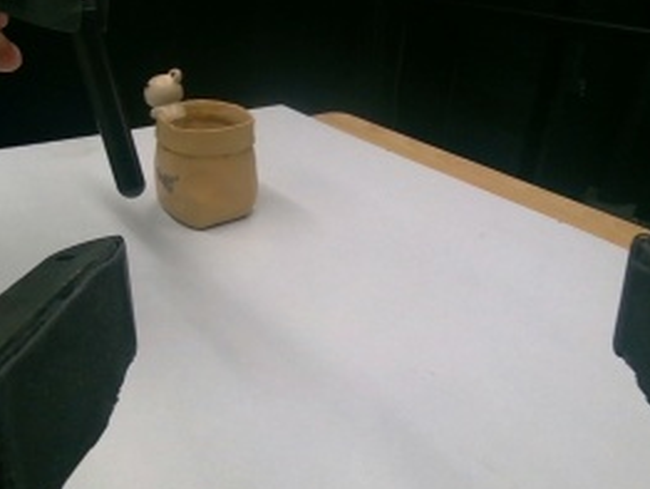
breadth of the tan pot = 7.4 cm
